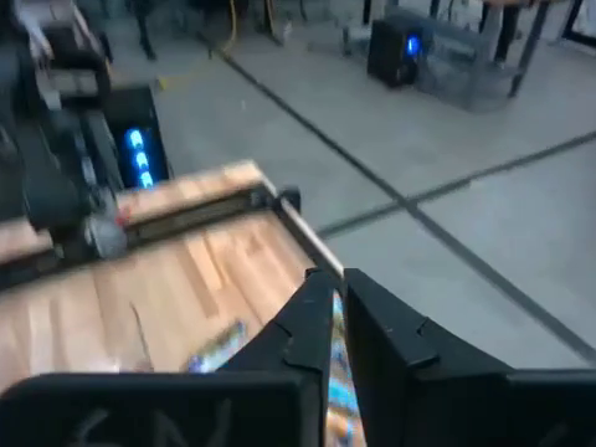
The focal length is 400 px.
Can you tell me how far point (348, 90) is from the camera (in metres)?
3.554

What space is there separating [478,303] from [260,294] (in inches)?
54.16

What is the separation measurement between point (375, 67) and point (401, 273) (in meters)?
2.500

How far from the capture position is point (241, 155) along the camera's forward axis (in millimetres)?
2666

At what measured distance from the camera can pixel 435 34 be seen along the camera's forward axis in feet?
10.896

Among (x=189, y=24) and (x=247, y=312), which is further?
(x=189, y=24)

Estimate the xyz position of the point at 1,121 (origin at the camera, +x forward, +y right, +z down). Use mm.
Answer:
(322, -235, -81)

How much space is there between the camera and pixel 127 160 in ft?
6.629

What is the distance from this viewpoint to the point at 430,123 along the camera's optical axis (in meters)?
3.082

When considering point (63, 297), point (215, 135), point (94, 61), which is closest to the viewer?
point (94, 61)

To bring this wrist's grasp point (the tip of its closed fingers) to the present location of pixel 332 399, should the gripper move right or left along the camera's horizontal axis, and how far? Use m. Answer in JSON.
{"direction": "right", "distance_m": 0.031}

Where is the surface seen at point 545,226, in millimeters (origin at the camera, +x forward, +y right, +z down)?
(2151, 1338, 16)

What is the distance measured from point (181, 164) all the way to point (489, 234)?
1.846 meters

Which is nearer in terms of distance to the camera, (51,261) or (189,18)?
(51,261)

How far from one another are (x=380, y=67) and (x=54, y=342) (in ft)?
11.812

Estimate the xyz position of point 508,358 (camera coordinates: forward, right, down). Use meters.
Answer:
(1.533, 0.806, 0.516)

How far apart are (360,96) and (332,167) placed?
1195 mm

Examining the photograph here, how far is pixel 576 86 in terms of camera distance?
12.107ft

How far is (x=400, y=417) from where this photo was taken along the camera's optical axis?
6.5cm

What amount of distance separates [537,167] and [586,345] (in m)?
1.407

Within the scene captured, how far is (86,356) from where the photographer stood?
58.2 centimetres

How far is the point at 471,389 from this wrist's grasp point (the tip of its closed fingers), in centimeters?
6.3

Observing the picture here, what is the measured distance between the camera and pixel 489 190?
7.893 ft

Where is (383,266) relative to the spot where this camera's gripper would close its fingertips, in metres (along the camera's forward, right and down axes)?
(1.787, 0.386, 0.182)

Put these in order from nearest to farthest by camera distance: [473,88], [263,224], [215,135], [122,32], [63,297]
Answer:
[63,297]
[263,224]
[215,135]
[473,88]
[122,32]

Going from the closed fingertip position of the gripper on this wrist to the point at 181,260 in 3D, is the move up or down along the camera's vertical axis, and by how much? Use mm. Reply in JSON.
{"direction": "down", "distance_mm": 48}

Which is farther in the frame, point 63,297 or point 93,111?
point 63,297
